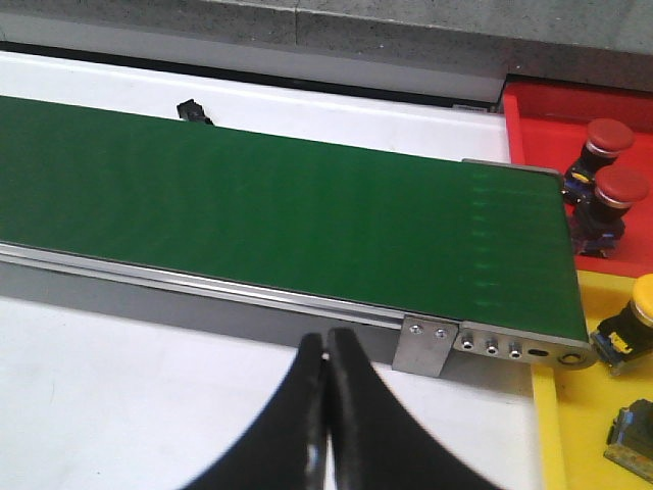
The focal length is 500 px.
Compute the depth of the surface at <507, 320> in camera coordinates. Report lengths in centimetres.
It's about 30.2cm away.
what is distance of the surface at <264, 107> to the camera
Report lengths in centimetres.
Roughly 55.5cm.
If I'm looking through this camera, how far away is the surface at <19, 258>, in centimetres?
33.4cm from the camera.
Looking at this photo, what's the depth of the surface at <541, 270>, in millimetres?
I'd say 329mm.
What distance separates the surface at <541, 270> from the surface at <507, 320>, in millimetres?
Roughly 50mm.
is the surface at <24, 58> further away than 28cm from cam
yes
